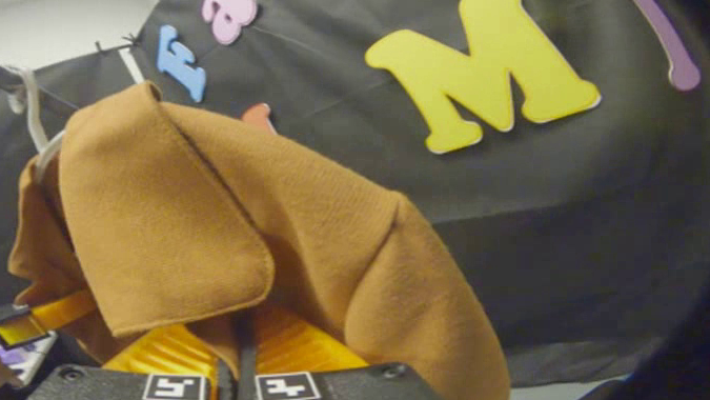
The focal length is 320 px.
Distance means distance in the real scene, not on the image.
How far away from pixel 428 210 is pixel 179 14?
884 millimetres

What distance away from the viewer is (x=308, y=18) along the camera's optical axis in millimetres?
557

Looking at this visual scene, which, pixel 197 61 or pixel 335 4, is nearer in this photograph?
pixel 335 4

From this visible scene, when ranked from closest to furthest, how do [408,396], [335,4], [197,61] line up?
[408,396] < [335,4] < [197,61]

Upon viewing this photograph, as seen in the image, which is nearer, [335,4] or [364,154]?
[335,4]

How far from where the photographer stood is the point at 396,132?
2.184 ft

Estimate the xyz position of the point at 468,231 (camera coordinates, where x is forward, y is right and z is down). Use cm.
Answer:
(70.9, 28.1, 7.8)

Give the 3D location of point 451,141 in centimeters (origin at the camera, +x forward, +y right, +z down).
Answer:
(59.0, 20.1, -12.3)

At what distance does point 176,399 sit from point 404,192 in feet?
2.295

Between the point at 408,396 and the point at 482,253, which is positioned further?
the point at 482,253

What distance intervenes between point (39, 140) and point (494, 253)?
823 mm

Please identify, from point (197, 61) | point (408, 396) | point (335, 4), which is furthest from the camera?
point (197, 61)

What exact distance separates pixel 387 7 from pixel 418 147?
1.081ft

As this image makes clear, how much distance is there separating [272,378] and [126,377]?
0.040 meters

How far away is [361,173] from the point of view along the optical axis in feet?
2.435

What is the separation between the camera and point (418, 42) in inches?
18.55

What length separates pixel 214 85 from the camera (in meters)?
0.730

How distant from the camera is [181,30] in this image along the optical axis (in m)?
0.675

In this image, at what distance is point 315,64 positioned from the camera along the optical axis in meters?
0.631

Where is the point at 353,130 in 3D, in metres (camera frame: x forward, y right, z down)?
(0.692, 0.004, -0.172)

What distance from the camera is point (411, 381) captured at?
2.96 inches

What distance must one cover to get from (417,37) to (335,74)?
0.743 feet

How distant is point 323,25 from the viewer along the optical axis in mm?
552
